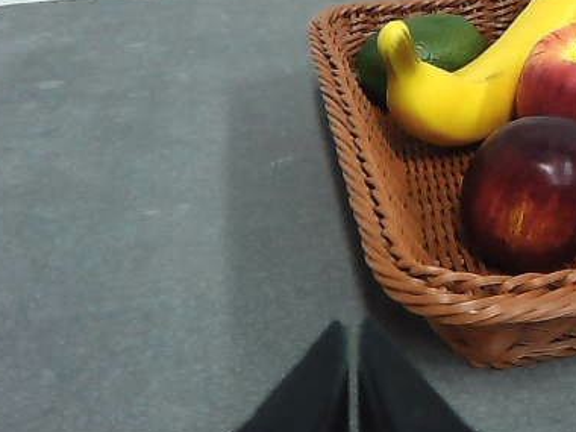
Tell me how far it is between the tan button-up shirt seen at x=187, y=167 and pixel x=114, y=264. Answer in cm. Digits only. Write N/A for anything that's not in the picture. N/A
Depth comparison between the green fruit and pixel x=72, y=364: which is farther? Write N/A for anything that's not in the picture. green fruit
Is there a yellow banana in view? (yes/no) Yes.
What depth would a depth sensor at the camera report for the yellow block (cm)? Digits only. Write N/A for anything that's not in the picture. N/A
Do you have the plum in sight? (yes/no) Yes.
